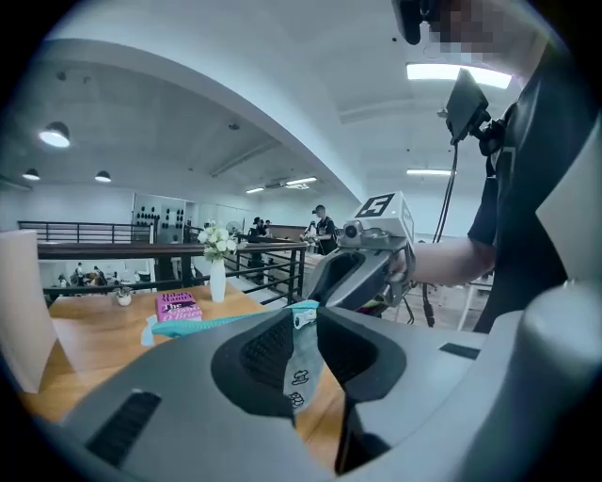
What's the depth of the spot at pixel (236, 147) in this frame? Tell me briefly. About 3.16 m.
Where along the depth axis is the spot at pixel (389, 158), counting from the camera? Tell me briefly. Roughly 3.14 m.
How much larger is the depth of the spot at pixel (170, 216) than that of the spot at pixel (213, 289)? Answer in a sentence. The spot at pixel (170, 216) is 3.77 m farther back.
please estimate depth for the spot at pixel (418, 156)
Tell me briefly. Depth: 2.68 m.
